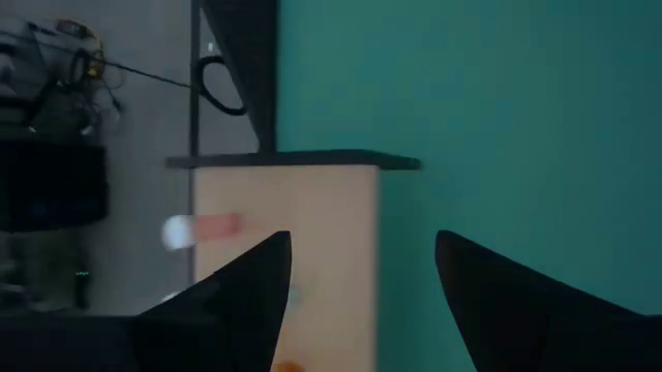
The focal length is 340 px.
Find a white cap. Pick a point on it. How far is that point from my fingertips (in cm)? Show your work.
Where the fingertips would meet: pixel (364, 247), depth ≈ 11.0 cm
White cap: pixel (178, 237), depth ≈ 26.4 cm
Forward = object depth − fingertip depth = 26.4 − 11.0 = 15.4 cm
Right of the fingertips ≈ -13.3 cm
Down from the fingertips ≈ 1.9 cm
Distance = √(forward² + right² + down²) = √(15.4² + (-13.3)² + 1.9²) = 20.4 cm
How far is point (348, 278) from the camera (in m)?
0.26
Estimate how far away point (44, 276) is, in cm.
230.0
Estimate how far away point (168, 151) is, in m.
1.92
